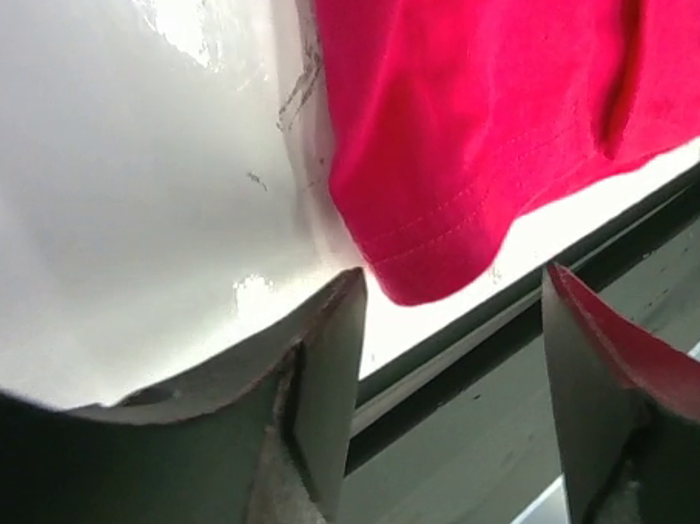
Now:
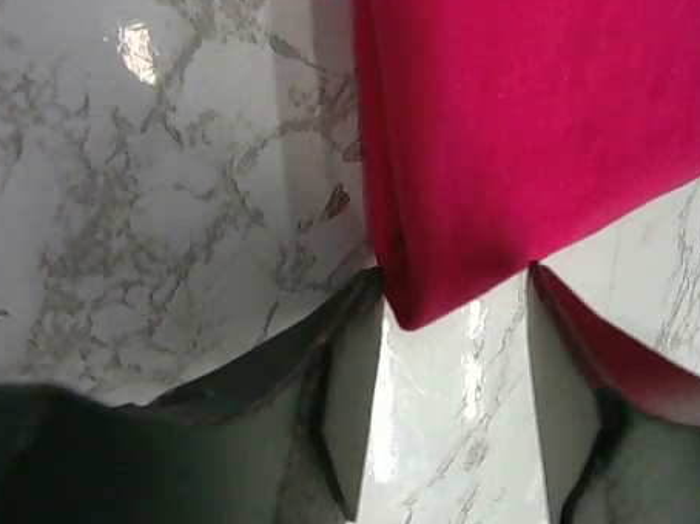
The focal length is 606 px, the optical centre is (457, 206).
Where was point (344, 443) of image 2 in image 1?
on the gripper
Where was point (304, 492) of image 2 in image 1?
on the gripper
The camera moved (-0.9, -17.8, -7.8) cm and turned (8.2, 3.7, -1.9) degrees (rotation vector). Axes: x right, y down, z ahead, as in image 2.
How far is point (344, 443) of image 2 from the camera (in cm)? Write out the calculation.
Match in image 1: it moves with the camera, so can't triangulate
Estimated depth ~ 10.2 cm
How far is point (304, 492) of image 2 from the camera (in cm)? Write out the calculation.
Match in image 1: it moves with the camera, so can't triangulate
Estimated depth ~ 7.6 cm
